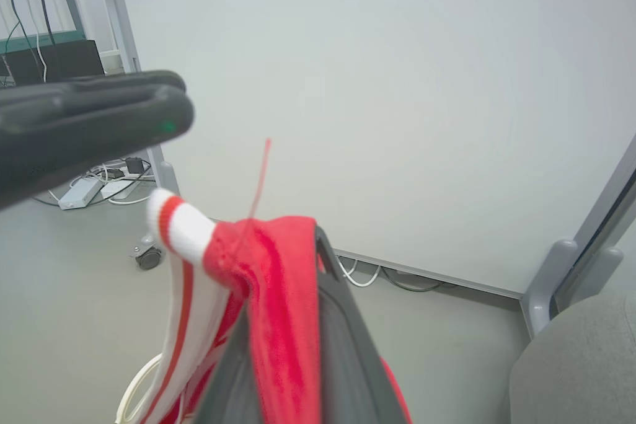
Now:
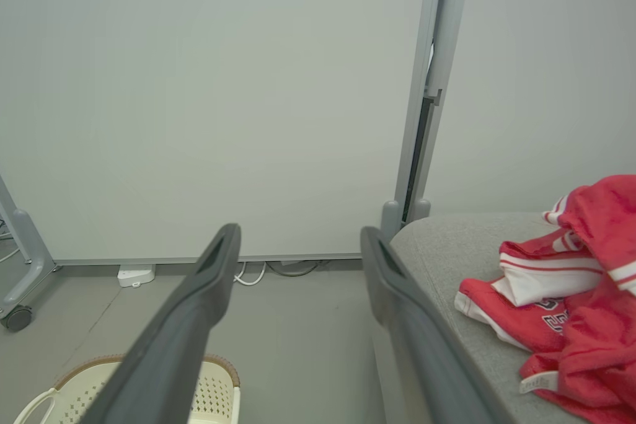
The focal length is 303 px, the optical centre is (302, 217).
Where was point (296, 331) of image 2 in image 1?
[404, 357]
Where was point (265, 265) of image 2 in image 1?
[379, 269]
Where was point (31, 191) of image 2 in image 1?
[179, 147]
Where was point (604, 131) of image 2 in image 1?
out of view
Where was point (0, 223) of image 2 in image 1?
[147, 165]
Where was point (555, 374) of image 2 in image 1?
out of view
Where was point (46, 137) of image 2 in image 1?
[201, 99]
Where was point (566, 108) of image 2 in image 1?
out of view
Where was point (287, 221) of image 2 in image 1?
[421, 232]
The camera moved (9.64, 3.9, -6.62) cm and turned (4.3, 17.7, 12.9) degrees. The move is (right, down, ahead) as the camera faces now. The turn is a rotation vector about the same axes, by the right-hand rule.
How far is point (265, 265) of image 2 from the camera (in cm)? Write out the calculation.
In image 1: (379, 269)
Lens distortion: small
Corrected for the turn = (379, 269) rotated by (-4.3, -17.7, -12.9) degrees = (297, 283)
Disparity in x = 297 − 265 = 32 px
Pixels from centre = 297 − 302 = -5 px
Depth = (focal length × move right − pixels from centre × move ahead) / disparity = (303 × 9.64 − (-5) × (-6.62)) / 32 = (2920.92 − 33.1) / 32 = 2887.82 / 32 = 90.2 cm
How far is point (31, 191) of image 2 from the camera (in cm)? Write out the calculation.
In image 1: (179, 147)
Lens distortion: too large to triangulate
Estimated depth ≈ 72.1 cm
